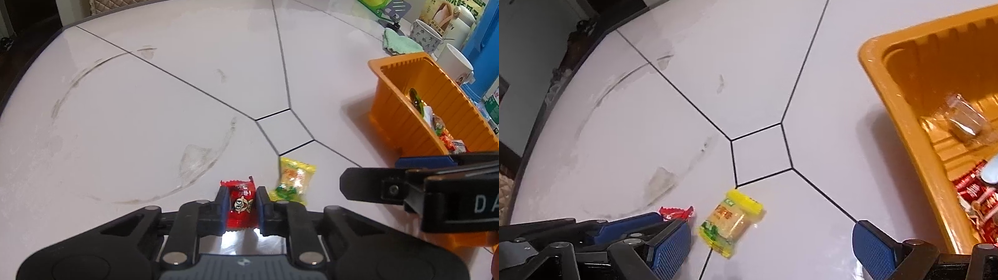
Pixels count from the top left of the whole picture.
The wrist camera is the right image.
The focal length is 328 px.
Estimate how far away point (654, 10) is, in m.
0.487
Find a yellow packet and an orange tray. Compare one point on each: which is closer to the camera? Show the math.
Yellow packet: at (732, 223), depth ≈ 21.6 cm
Orange tray: at (873, 62), depth ≈ 17.7 cm
Compare the depths: 17.7 < 21.6
Closer: orange tray
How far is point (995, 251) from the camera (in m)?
0.077
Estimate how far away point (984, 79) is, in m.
0.200
